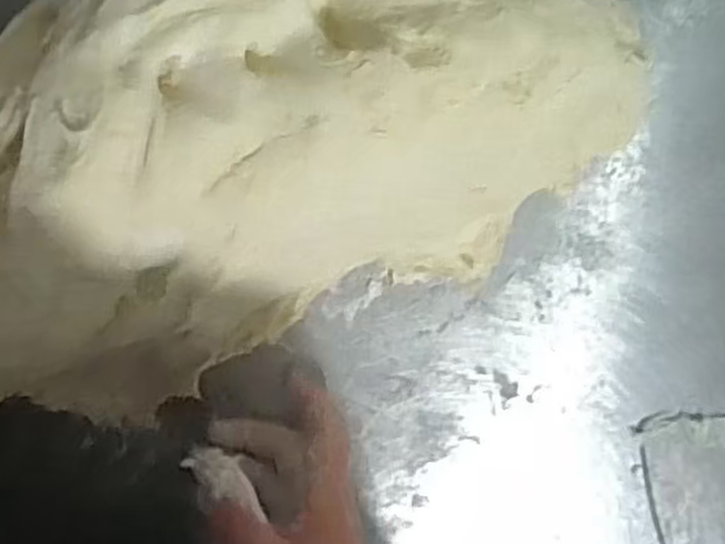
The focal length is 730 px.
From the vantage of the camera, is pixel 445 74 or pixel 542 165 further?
pixel 542 165

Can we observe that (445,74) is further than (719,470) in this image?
No

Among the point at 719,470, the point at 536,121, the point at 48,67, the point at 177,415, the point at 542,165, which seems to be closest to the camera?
the point at 48,67

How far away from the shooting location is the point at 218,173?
0.275 meters

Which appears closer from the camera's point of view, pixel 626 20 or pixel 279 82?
pixel 279 82

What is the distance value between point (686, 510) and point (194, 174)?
34.8 cm

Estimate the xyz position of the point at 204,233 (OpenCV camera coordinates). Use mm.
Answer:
(-61, -17, 281)

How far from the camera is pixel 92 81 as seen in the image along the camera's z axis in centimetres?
24.9

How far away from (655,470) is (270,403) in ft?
0.731

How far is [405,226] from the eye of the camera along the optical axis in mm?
338

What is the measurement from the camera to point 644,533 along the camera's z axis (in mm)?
456

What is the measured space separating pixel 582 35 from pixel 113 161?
0.614ft

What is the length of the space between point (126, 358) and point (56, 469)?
7.7 centimetres

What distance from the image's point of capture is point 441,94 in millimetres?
281

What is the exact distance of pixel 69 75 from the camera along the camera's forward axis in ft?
0.825

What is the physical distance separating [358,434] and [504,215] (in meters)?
0.143

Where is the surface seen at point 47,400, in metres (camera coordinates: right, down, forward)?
(-0.158, 0.060, 0.380)

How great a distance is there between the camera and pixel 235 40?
0.268m

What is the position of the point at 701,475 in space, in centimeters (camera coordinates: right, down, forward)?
(19.3, 11.1, 44.6)

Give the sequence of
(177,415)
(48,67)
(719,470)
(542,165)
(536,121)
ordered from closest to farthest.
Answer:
1. (48,67)
2. (536,121)
3. (542,165)
4. (177,415)
5. (719,470)

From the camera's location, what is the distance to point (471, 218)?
0.349 meters

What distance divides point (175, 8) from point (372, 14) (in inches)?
2.98

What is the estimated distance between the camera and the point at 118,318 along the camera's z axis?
0.316m
